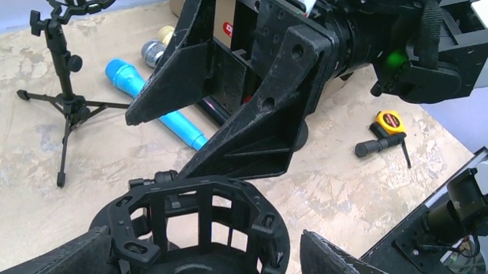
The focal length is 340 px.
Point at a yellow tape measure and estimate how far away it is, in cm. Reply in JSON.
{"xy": [389, 118], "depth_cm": 71.9}
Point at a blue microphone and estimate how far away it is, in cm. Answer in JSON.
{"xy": [121, 72], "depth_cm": 59.1}
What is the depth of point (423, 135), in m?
0.743
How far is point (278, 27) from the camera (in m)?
0.198
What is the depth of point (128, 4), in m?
0.760
